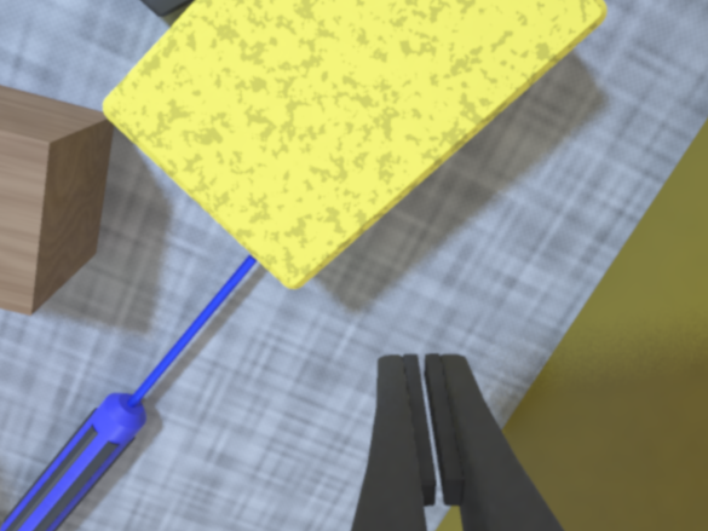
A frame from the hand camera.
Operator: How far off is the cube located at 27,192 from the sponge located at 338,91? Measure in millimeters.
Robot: Approximately 71mm.
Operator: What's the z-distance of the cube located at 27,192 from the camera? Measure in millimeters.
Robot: 136mm, roughly.
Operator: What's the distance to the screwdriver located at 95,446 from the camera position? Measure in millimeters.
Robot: 193mm.
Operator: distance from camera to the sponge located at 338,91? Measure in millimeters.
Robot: It's 131mm away.
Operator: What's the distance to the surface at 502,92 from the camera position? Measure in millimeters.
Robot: About 132mm from the camera.
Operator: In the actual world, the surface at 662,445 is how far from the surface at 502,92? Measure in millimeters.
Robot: Just about 86mm.
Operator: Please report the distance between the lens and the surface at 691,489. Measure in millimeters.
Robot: The depth is 130mm.
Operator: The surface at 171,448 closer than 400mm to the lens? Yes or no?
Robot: yes
